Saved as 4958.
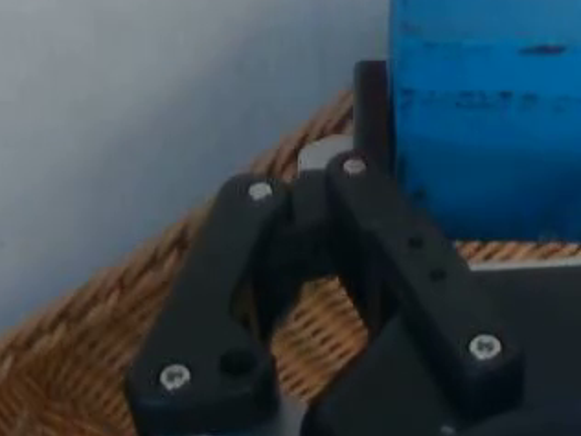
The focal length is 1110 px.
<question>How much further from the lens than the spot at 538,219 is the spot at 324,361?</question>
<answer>241 mm</answer>
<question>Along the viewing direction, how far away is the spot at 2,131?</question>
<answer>411 mm</answer>
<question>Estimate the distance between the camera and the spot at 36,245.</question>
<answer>441 mm</answer>
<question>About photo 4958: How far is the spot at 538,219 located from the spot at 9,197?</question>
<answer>269 mm</answer>
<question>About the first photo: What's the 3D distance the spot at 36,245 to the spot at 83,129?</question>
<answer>59 mm</answer>
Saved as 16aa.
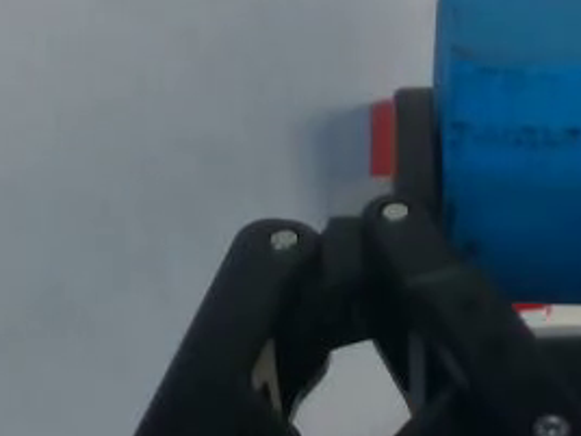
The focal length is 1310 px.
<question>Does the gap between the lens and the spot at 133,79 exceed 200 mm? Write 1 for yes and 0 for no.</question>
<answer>1</answer>
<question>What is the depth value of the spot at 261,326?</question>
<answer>172 mm</answer>
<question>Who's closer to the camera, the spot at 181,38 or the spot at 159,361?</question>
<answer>The spot at 181,38</answer>
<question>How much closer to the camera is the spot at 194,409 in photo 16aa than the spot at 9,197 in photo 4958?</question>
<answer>270 mm</answer>
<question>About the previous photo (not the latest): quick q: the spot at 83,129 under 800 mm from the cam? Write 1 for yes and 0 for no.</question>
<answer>1</answer>
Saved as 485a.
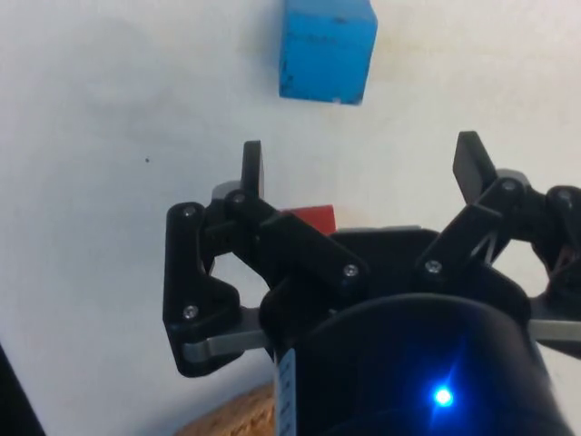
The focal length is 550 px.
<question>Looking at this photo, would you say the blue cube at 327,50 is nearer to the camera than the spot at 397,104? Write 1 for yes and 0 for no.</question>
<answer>1</answer>
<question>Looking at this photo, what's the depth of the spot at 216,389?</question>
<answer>555 mm</answer>
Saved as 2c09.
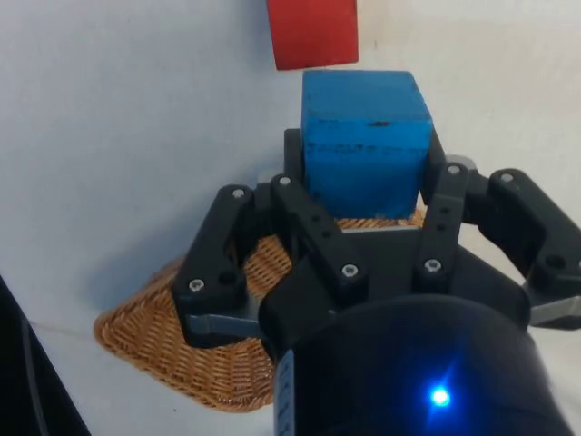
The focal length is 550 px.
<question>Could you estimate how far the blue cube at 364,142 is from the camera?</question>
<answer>188 mm</answer>
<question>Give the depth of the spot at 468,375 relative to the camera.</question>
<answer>104 mm</answer>
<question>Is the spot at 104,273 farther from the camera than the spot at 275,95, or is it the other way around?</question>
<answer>The spot at 104,273</answer>
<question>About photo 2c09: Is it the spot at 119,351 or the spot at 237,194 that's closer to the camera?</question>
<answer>The spot at 237,194</answer>
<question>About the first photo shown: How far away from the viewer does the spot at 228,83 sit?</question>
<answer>393 mm</answer>
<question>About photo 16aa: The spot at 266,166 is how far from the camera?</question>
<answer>421 mm</answer>
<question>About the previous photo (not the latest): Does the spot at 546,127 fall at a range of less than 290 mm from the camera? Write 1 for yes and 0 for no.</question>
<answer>0</answer>
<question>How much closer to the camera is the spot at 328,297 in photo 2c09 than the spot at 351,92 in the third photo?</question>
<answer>184 mm</answer>
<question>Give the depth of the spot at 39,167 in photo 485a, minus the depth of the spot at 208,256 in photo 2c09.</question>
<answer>249 mm</answer>
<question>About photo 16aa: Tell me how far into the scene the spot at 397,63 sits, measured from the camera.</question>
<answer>398 mm</answer>
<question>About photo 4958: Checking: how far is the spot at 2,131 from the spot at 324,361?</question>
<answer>150 mm</answer>
